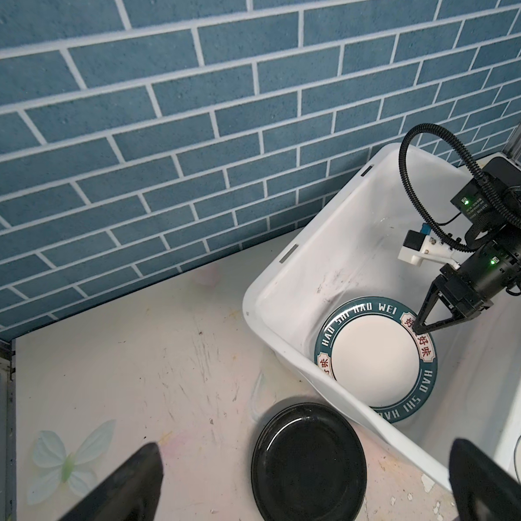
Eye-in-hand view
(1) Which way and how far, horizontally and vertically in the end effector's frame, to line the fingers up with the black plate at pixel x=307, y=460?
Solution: right 0.4 inches and down 11.2 inches
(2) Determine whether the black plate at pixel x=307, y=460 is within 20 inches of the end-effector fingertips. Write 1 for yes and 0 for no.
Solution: 1
